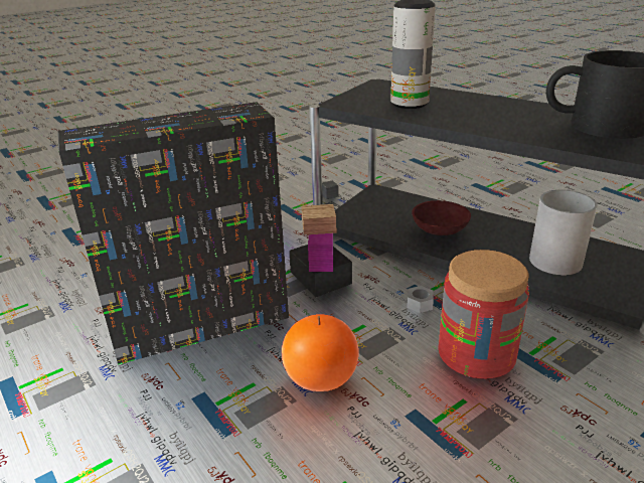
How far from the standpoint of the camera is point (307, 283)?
768mm

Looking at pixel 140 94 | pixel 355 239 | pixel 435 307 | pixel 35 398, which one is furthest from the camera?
pixel 140 94

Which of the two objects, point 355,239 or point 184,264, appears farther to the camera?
point 355,239

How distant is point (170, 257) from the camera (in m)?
0.618

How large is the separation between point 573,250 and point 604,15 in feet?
7.115

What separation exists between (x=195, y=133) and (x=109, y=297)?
0.201 metres

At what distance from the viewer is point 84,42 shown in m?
2.273

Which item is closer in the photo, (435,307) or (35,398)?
(35,398)

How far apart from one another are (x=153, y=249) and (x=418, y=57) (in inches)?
16.42

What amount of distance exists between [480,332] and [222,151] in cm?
32.1

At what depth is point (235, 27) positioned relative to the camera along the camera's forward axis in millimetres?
2461

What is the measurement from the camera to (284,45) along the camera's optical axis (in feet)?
6.948

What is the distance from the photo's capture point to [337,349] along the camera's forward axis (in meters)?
0.575

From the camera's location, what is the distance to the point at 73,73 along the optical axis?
1841 mm

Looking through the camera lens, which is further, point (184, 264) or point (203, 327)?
point (203, 327)

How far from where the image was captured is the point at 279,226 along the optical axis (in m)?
0.654

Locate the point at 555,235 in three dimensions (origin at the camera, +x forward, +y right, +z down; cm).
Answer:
(73.6, 30.0, -0.7)

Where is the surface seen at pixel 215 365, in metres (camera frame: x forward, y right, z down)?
(0.651, -0.121, 0.141)

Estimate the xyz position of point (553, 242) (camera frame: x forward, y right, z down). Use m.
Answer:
(0.741, 0.300, 0.001)

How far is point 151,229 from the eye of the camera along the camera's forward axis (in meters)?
0.595

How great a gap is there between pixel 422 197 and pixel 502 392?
434 mm

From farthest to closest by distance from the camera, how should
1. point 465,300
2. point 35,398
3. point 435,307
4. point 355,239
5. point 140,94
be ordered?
point 140,94 > point 355,239 > point 435,307 > point 35,398 > point 465,300

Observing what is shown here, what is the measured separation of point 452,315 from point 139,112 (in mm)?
1140
